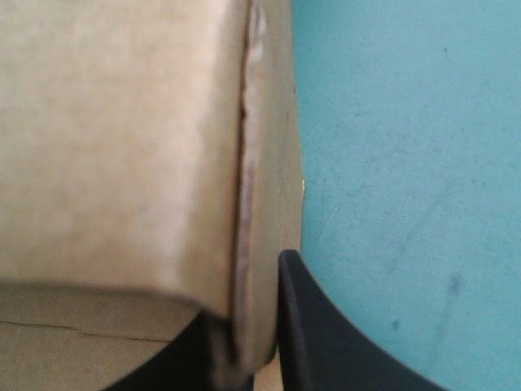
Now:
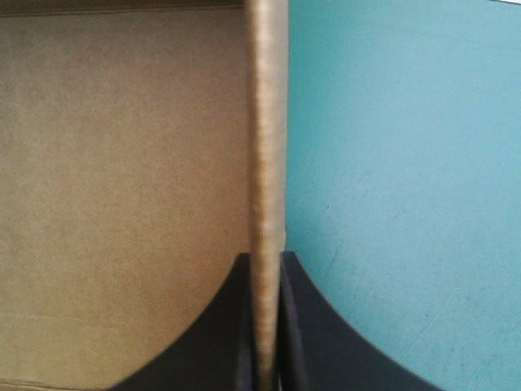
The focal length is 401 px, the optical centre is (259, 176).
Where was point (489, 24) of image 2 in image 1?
out of view
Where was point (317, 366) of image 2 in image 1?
on the gripper
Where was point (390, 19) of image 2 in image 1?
out of view
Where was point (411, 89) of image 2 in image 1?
out of view
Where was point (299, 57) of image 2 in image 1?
out of view
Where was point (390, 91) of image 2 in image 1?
out of view
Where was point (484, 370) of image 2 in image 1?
[351, 191]
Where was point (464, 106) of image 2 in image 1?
out of view
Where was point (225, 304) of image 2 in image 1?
on the gripper
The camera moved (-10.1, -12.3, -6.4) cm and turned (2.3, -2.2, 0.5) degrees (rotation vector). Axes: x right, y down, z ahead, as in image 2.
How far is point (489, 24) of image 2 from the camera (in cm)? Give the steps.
Match in image 1: out of view, so can't triangulate
Depth by eye ~ 38.4 cm
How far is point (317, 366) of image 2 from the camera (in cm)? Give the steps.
Match in image 1: it moves with the camera, so can't triangulate
Depth by eye ~ 6.6 cm
